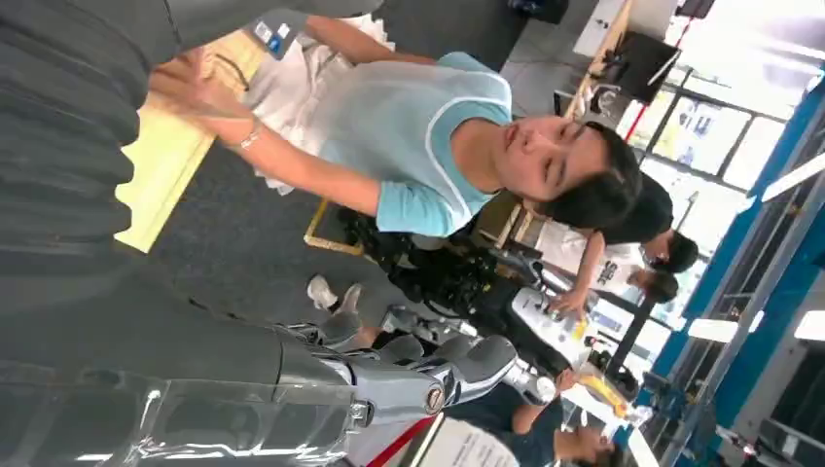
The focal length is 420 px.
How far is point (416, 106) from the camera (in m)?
0.922
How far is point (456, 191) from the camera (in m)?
0.914
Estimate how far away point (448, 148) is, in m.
0.904
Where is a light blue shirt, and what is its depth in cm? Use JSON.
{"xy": [402, 104], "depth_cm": 93.6}
